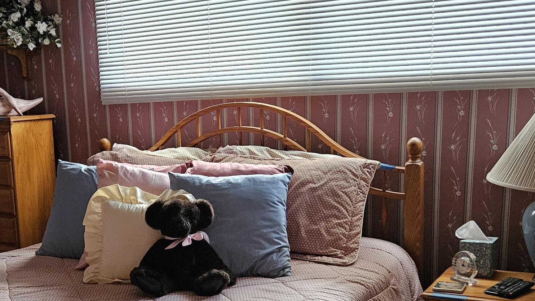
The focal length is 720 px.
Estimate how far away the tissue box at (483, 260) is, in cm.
272.0
